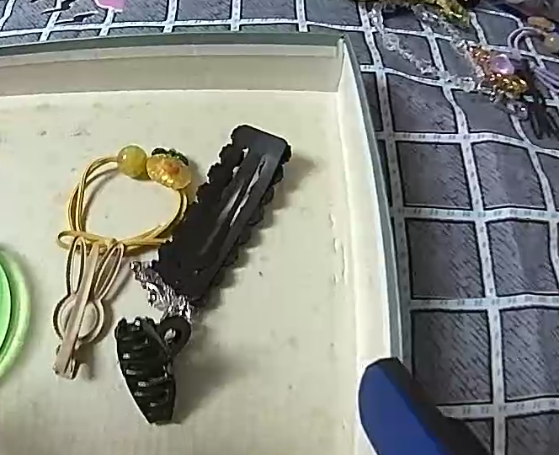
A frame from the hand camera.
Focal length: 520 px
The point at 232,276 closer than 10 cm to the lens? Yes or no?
no
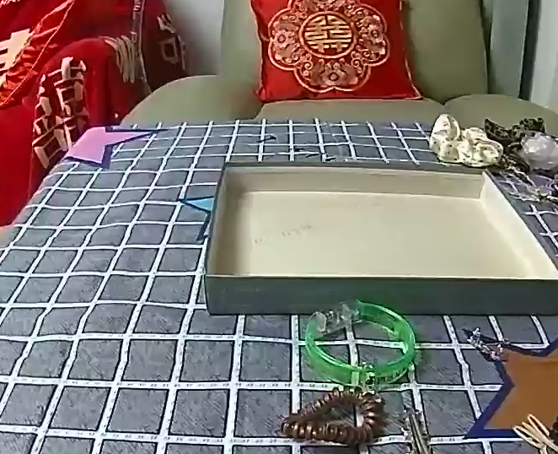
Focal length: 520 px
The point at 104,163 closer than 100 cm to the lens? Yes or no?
yes
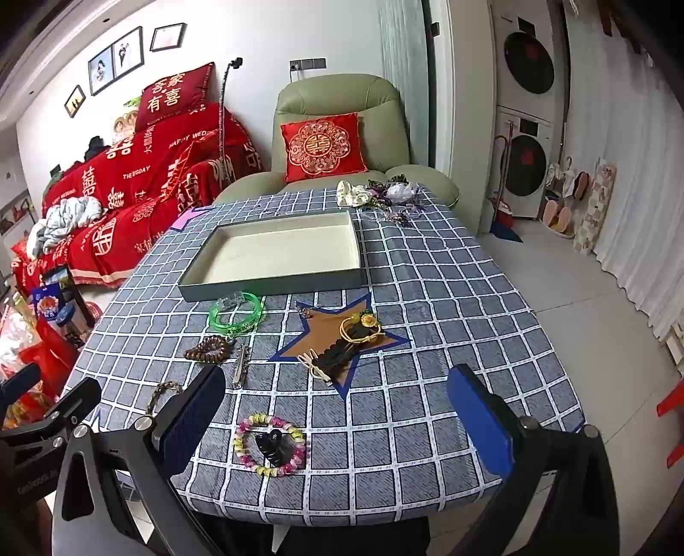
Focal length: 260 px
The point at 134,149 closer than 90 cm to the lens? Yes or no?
no
